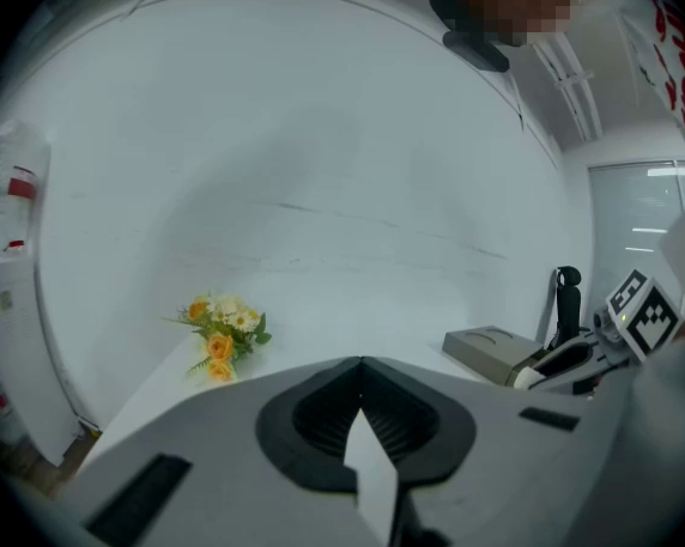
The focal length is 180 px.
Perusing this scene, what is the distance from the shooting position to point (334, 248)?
44.2 centimetres

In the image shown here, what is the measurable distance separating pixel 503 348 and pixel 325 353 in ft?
1.282

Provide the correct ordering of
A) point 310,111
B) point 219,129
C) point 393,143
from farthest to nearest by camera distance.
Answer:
point 393,143, point 310,111, point 219,129

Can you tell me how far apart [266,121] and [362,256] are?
16.76 inches

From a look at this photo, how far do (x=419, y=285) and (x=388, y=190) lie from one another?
29.6 cm

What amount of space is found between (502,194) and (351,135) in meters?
0.732

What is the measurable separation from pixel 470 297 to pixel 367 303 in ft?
1.453

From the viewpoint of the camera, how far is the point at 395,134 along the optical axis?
0.443m

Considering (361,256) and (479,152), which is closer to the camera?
(361,256)

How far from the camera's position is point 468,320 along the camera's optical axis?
61.5cm

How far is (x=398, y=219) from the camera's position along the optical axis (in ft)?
1.571

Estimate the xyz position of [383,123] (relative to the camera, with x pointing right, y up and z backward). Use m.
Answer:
(0.114, 0.440, -0.429)

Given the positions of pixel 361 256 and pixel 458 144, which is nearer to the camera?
pixel 361 256

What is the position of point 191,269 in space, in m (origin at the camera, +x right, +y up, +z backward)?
(-0.353, 0.007, -0.358)

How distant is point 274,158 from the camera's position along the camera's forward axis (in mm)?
375

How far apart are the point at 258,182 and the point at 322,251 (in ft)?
0.736

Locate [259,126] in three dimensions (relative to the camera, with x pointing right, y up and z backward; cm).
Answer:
(-20.9, 35.7, -35.0)

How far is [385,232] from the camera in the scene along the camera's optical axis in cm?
47.3

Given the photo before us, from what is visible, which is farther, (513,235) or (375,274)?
(513,235)

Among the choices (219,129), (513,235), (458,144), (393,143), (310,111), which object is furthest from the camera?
(513,235)

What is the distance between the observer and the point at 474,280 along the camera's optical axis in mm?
599

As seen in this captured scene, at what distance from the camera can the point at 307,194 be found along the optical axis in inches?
16.05

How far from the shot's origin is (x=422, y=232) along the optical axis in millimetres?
506
